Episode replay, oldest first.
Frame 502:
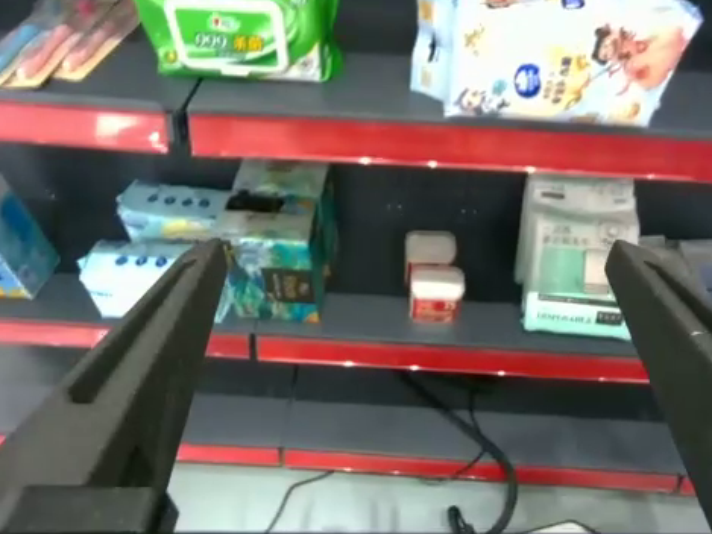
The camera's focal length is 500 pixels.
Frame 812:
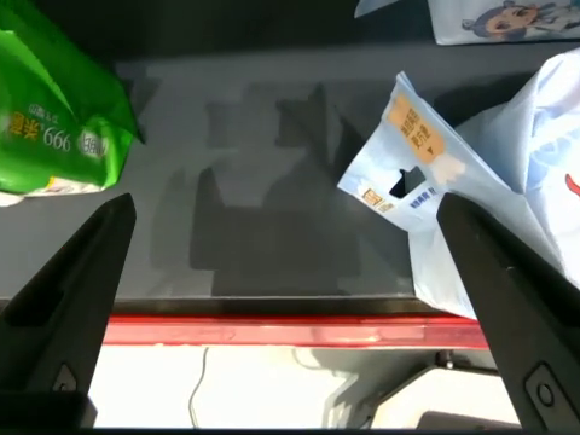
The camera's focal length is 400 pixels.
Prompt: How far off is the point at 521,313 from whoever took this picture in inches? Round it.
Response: Approximately 3 inches.

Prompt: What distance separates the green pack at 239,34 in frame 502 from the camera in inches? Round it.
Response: It's about 20 inches away.

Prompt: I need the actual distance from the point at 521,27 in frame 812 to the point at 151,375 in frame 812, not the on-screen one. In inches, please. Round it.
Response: 45 inches

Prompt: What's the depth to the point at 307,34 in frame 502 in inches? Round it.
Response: I'd estimate 19 inches.

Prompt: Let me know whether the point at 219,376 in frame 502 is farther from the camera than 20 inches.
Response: yes

